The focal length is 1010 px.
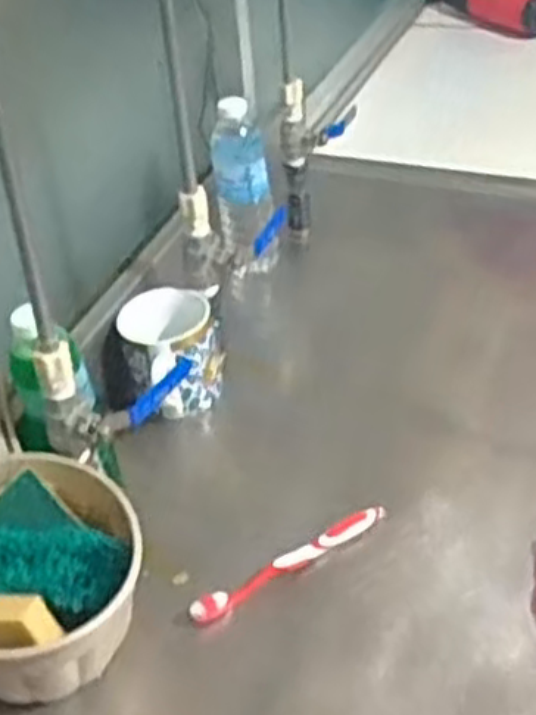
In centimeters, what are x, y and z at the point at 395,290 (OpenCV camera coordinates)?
(13.9, -7.4, 110.8)

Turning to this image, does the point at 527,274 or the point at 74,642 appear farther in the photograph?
the point at 527,274

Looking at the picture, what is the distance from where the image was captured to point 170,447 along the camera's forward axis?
3.217 feet

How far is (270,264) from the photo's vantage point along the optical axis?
118.7cm

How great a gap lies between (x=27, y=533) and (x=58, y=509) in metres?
0.04

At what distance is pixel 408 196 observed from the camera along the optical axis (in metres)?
1.28

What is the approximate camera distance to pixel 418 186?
1289 mm

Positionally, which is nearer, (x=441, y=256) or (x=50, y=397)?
(x=50, y=397)

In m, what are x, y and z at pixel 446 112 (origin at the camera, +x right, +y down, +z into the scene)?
(0.325, -0.446, 1.833)

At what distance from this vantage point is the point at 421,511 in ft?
2.92

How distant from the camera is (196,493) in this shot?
97.4 cm

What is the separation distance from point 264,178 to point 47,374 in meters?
0.43

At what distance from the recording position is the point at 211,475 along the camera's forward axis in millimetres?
977

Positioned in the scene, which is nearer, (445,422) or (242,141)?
(445,422)

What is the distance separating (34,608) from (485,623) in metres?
0.34

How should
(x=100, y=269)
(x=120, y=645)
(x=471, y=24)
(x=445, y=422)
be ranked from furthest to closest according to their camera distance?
(x=471, y=24) → (x=100, y=269) → (x=445, y=422) → (x=120, y=645)

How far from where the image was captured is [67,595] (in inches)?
29.55

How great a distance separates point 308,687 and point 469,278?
1.746ft

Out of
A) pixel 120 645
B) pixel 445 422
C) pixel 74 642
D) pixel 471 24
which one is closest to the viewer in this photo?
pixel 74 642

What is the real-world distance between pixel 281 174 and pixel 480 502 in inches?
18.43

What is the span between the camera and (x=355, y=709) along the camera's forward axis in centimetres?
74.5

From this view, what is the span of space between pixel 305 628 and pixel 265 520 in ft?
0.62

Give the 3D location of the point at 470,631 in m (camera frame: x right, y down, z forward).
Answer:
(0.155, 0.210, 0.794)
